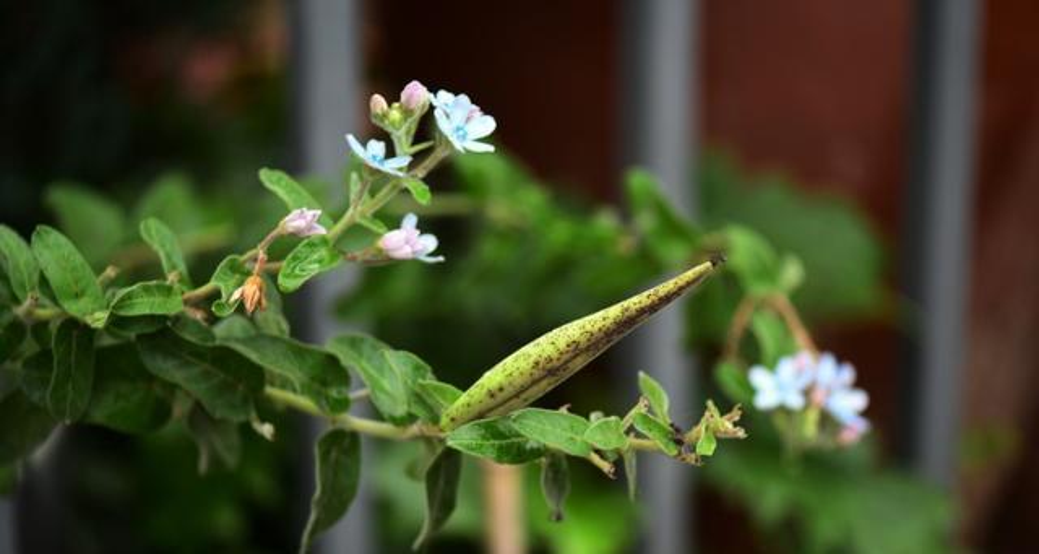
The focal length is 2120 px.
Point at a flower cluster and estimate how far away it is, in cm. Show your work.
Location: (814, 390)
Endpoints: (750, 369), (864, 408)
Span in the image = sqrt((864 - 750)^2 + (408 - 369)^2) = 120 px
Real span: about 5.0 cm
Depth = focal length * real span / span in the image = 2120 * 5.0 / 120 = 88.3 cm
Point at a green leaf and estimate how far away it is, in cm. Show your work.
Location: (203, 374)
Endpoints: (137, 340), (252, 398)
Span in the image = sqrt((252 - 137)^2 + (398 - 340)^2) = 129 px
Real span: about 4.5 cm
Depth = focal length * real span / span in the image = 2120 * 4.5 / 129 = 74.0 cm
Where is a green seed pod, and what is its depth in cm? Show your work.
Location: (564, 353)
Endpoints: (440, 424), (719, 259)
Span in the image = sqrt((719 - 440)^2 + (424 - 259)^2) = 324 px
Real span: about 10.3 cm
Depth = focal length * real span / span in the image = 2120 * 10.3 / 324 = 67.4 cm
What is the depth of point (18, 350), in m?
0.740
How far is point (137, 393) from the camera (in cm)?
76.3
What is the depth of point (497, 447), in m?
0.678
